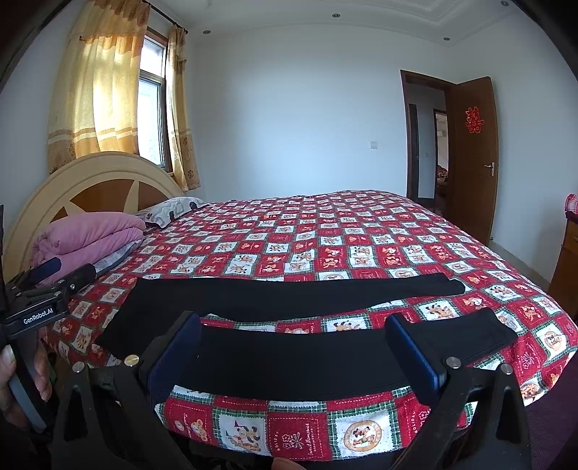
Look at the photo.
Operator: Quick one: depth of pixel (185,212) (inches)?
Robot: 53.8 in
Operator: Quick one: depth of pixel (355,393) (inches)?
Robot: 10.3 in
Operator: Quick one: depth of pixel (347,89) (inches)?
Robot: 77.4 in
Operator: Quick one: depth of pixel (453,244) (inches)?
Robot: 24.9 in
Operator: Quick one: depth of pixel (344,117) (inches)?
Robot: 83.3 in
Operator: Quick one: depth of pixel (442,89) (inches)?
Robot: 76.0 in
